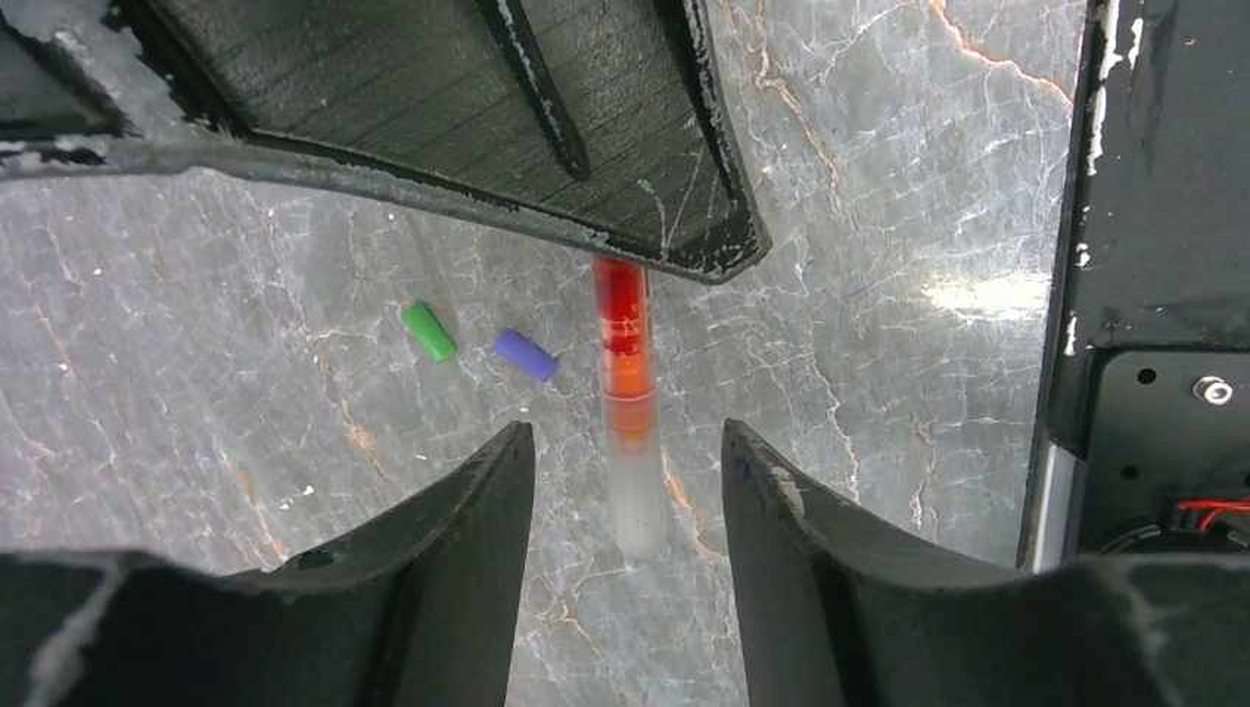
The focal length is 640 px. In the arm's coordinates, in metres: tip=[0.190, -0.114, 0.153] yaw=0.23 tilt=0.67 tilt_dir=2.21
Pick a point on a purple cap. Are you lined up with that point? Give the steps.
Purple cap: pixel (518, 349)
Spot straight below the gripper: (727, 310)
Gap right in the picture: about -0.096 m
Gap up in the picture: about -0.022 m
Picture right, in the arm's axes = (cos(yaw), sin(yaw)) = (cos(0.23), sin(0.23)) = (0.974, 0.228)
Picture up, in the arm's axes = (-sin(yaw), cos(yaw)) = (-0.228, 0.974)
Move = gap right * picture right + gap up * picture up = -0.096 * (0.974, 0.228) + (-0.022) * (-0.228, 0.974) = (-0.088, -0.043) m
Goal = tip + move = (0.190, -0.114) + (-0.088, -0.043) = (0.102, -0.157) m
Distance to move = sqrt((-0.088)^2 + (-0.043)^2) = 0.098 m
Lined up (within 0.02 m)? 0.098 >= 0.02, so no
